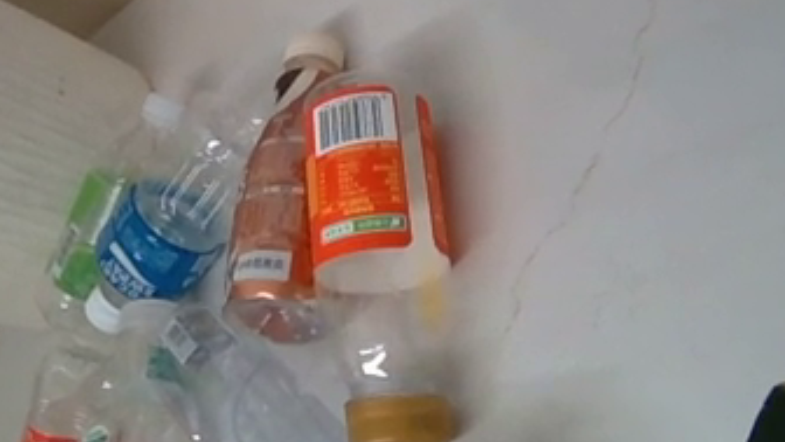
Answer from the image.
Of the orange-labelled bottle located at column 374, row 188 and the blue-labelled bottle located at column 157, row 235, how many sit further right in the photo than the blue-labelled bottle located at column 157, row 235: one or none?
One
After flipping this image so top swaps with bottom, is the blue-labelled bottle located at column 157, row 235 on the right or left?
Left
